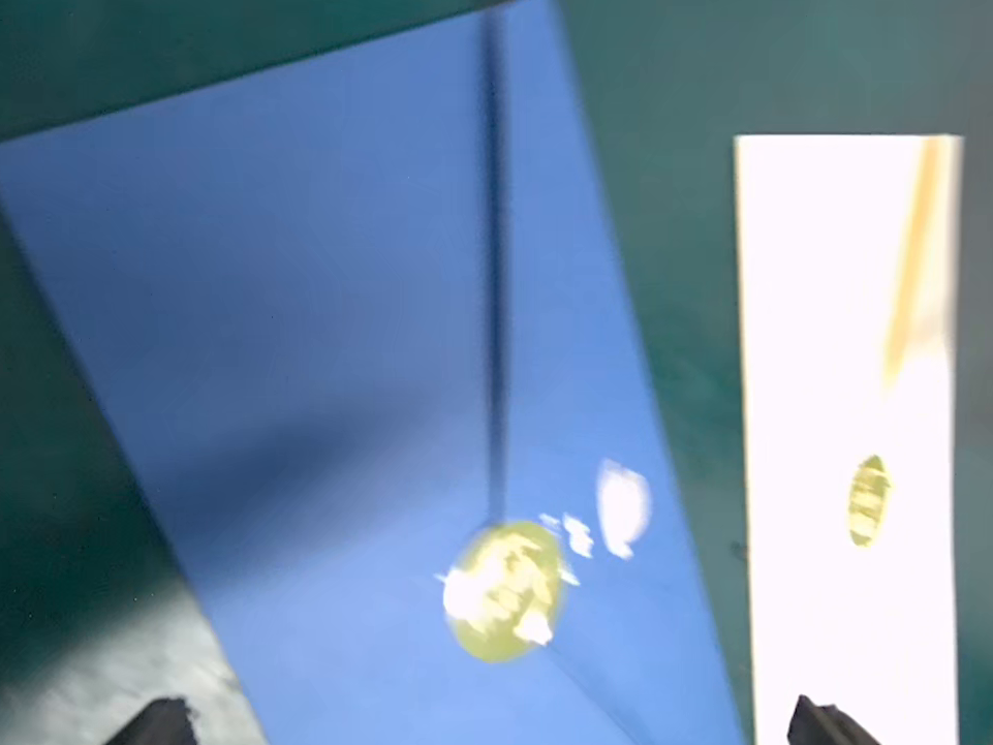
In image terms, is the needed movement of the blue envelope to the left or to the right to align it with the gripper? -> Right.
Along the camera's axes, how far is it from the blue envelope near (x=374, y=352) to the round gold seal near (x=503, y=590) in each of left/right, up/down and forward/back? -> 2.6 cm right, 5.0 cm down, 2.1 cm forward.
